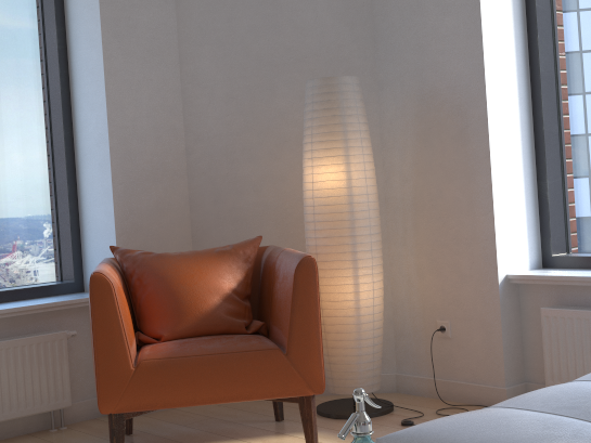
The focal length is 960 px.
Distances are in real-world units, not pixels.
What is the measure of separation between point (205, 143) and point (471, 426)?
9.11 ft

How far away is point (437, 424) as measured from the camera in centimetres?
246

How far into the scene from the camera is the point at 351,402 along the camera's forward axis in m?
4.61

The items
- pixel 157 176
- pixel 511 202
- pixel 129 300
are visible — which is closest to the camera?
pixel 129 300

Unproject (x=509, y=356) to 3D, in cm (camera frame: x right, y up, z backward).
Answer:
(96, -61, -442)

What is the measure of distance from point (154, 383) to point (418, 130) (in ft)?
6.13

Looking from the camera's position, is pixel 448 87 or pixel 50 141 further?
pixel 50 141

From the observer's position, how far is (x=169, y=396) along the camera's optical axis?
360cm

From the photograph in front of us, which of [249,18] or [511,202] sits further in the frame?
[249,18]

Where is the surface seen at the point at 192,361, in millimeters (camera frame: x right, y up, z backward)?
(-389, -527, -3617)

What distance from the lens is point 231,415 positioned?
457 centimetres

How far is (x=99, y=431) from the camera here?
4.39 metres

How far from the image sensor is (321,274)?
4.39 m

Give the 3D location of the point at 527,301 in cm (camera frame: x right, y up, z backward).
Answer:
(105, -36, -445)

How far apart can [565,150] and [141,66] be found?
2078 mm

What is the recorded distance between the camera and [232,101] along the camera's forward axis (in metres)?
4.87

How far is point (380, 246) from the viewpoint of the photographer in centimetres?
445

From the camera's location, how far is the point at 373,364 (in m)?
4.42

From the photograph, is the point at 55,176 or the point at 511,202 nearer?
the point at 511,202

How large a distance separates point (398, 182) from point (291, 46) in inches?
34.4

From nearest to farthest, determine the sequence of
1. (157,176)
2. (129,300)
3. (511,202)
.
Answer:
(129,300), (511,202), (157,176)

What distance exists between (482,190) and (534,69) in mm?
646

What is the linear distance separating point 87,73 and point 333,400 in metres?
2.01
